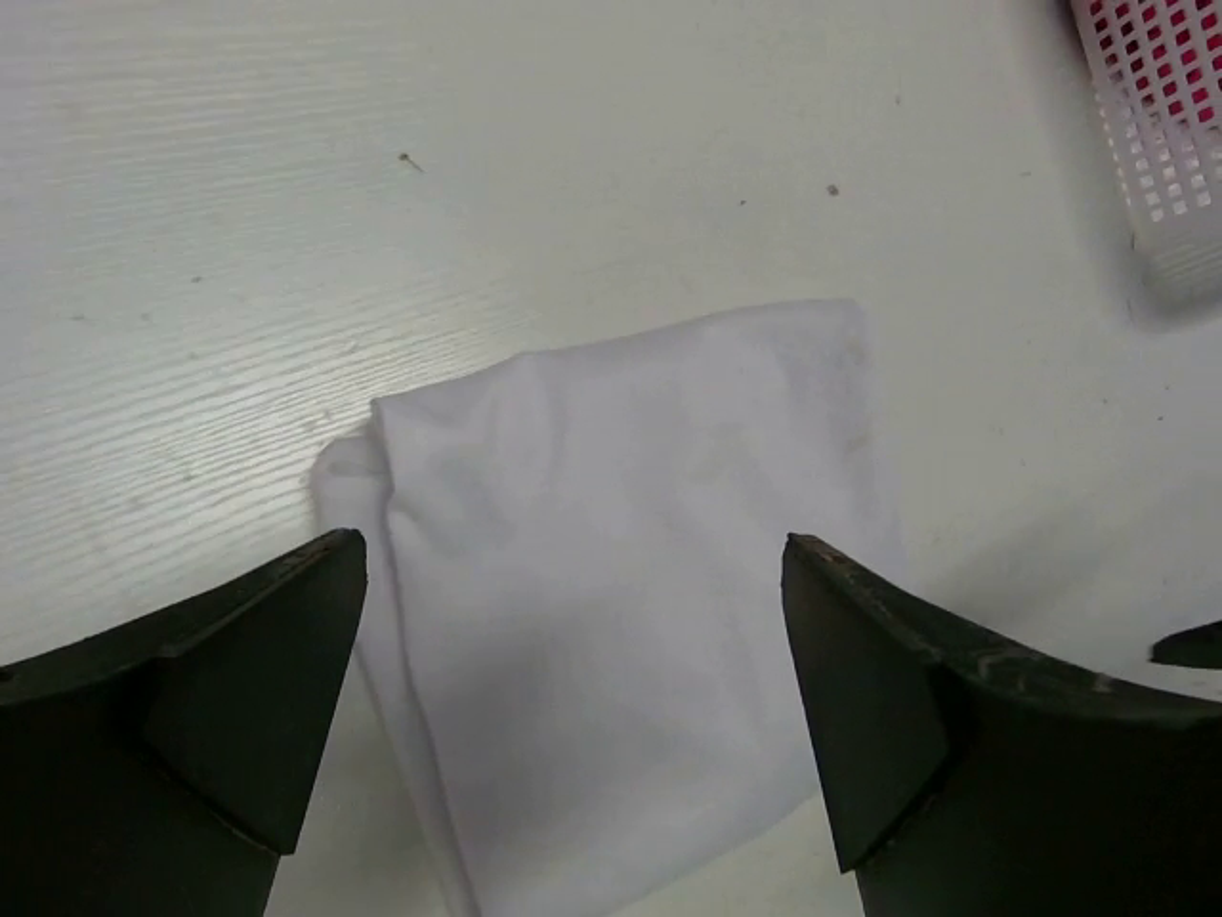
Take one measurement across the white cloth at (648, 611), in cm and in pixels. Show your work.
Physical size: about 21.8 cm
Opposite edges: (572, 351), (719, 853)
Apparent size = sqrt((719 - 572)^2 + (853 - 351)^2) = 523 px
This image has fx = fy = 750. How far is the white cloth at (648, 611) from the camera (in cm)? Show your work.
Depth = focal length * physical size / apparent size = 750 * 21.8 / 523 = 31.3 cm
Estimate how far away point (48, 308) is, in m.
0.236
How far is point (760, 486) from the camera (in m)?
0.336
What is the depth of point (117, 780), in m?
0.075
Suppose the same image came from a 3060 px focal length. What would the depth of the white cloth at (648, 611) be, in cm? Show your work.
Depth = focal length * physical size / apparent size = 3060 * 21.8 / 523 = 127.5 cm
